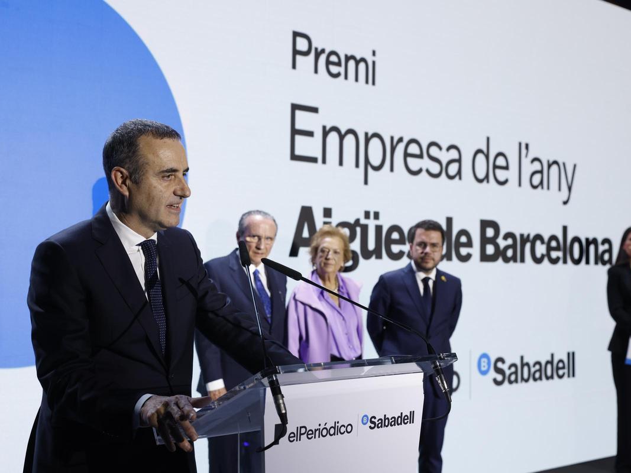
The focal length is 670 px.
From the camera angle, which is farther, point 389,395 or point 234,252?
point 234,252

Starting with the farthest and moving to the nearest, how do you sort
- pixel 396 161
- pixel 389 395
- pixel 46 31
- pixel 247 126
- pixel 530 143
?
pixel 530 143 → pixel 396 161 → pixel 247 126 → pixel 46 31 → pixel 389 395

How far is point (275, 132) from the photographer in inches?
159

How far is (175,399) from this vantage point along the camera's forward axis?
148 centimetres

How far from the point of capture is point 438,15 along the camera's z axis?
16.0 feet

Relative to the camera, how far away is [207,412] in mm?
1485

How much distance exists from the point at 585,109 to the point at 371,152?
2485mm

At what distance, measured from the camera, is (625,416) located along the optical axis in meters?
5.02

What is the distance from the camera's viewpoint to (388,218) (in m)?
4.53

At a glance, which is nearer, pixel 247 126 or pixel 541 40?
pixel 247 126

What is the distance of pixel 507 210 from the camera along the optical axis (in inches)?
207

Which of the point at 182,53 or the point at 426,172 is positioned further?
the point at 426,172

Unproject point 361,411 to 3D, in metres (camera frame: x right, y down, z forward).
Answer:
(0.12, 0.44, 1.68)

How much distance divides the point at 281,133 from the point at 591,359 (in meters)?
3.56

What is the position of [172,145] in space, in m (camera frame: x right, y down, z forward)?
(-0.43, -0.27, 2.00)

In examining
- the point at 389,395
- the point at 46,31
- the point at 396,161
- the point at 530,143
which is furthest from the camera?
the point at 530,143

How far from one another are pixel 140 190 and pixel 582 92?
4.93 meters

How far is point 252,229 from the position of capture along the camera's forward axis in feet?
12.0

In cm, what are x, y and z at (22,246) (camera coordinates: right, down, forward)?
(-138, 5, 315)

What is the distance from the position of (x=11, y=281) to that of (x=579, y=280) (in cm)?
456

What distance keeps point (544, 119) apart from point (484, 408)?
241cm

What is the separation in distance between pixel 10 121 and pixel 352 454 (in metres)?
2.38

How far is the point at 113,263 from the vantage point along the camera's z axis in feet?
6.14
